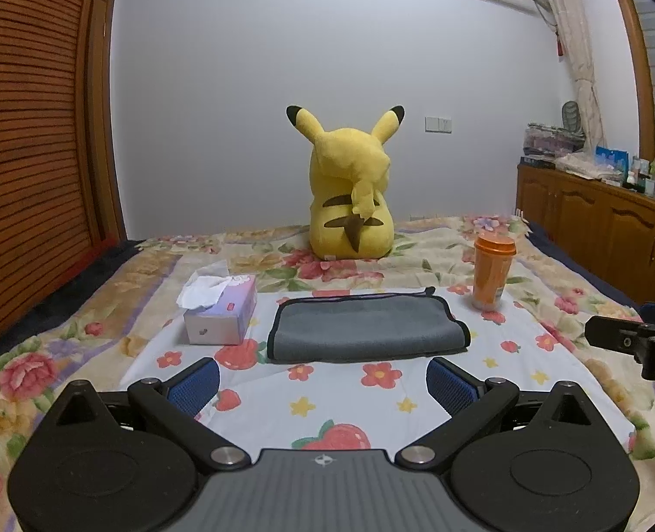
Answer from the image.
i need the depth for the strawberry-print cloth at pixel x=322, y=401
Answer: 0.36 m
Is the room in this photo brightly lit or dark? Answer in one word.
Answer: Bright
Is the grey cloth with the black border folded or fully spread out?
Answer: Folded
Estimate the distance that separates the plain pale wall at pixel x=244, y=94 and the spot at pixel x=478, y=307.
Answer: 1.64 m
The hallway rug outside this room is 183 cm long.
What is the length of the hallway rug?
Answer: 183 cm
Please tell me the depth of the spot at pixel x=255, y=325 as seen from the camera.
Answer: 0.53 m
Distance from the spot at pixel x=255, y=325 to the bed at pixel x=430, y=246?
Answer: 0.62 m
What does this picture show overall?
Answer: A robot gripper faces a bed with a floral cover, on which a folded grey cloth, a tissue box, an orange-lidded container and a yellow plush toy are placed.
